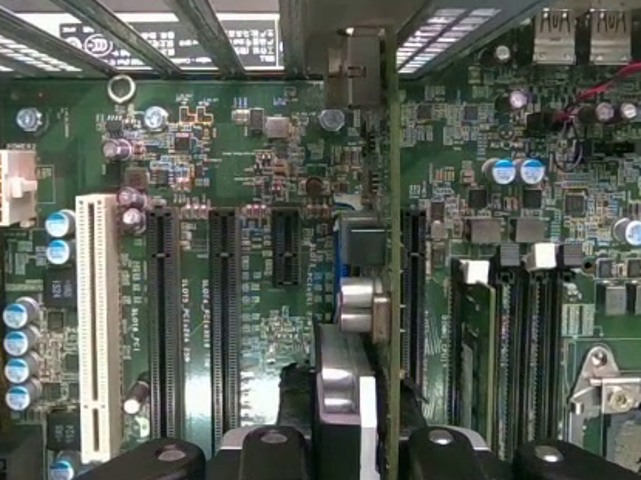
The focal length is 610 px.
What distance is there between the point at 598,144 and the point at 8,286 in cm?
19.9

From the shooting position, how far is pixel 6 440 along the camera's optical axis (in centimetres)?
19.7

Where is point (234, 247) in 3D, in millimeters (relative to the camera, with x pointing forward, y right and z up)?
(203, -29, -2)

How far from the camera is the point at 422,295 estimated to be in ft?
0.668

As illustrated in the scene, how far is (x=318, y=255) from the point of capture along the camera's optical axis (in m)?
0.205

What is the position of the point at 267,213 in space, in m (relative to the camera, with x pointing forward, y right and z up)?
(0.203, -0.018, 0.009)

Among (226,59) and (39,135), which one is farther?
(39,135)

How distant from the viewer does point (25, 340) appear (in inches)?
7.74

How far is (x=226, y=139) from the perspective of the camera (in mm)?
199

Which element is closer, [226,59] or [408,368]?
[226,59]

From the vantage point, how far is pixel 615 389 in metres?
0.212

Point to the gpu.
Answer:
[390,283]

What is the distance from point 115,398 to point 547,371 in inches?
5.69

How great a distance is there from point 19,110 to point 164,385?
10.3cm

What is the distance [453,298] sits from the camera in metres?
0.207

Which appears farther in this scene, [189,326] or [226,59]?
[189,326]

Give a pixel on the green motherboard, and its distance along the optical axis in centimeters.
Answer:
(234, 144), 20.0 centimeters

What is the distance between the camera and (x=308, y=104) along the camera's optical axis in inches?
7.84

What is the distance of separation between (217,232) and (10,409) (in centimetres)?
9.2
